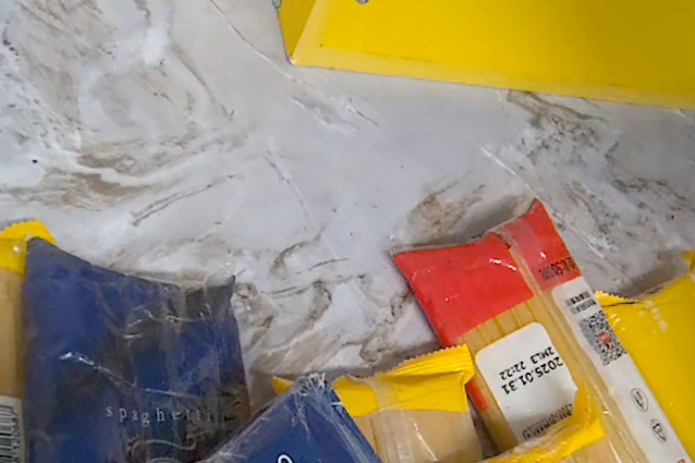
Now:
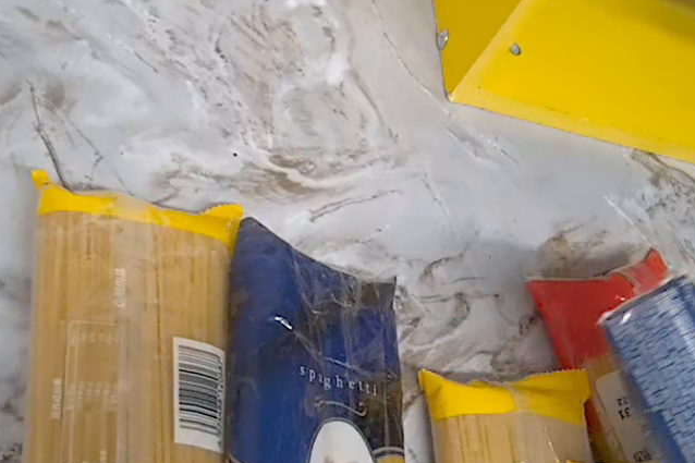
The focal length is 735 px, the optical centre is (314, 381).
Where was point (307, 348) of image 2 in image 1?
[116, 382]
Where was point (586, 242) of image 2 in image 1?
[462, 201]
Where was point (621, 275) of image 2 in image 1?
[497, 234]
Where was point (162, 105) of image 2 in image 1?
out of view
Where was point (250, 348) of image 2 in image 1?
[42, 393]
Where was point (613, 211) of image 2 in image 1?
[491, 162]
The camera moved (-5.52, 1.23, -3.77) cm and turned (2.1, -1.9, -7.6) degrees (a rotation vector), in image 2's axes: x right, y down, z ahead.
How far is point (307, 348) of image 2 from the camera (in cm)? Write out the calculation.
Match in image 1: (116, 382)
Lens distortion: small
With the camera's turn undone = (116, 382) rotated by (-2.1, 1.9, 7.6) degrees = (142, 384)
Shift in x = 142 − 307 = -165 px
Pixels from centre = 142 − 314 = -172 px
Depth = (focal length × move right − pixels from centre × move ahead) ÷ shift = (735 × (-5.52) − (-172) × (-3.77)) ÷ (-165) = (-4057.2 − 648.44) ÷ (-165) = -4705.64 ÷ (-165) = 28.5 cm
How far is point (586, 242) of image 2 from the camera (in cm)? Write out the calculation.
Match in image 1: (462, 201)
Lens distortion: small, but non-square pixels can throw off triangulation
Estimated depth ≈ 41.5 cm
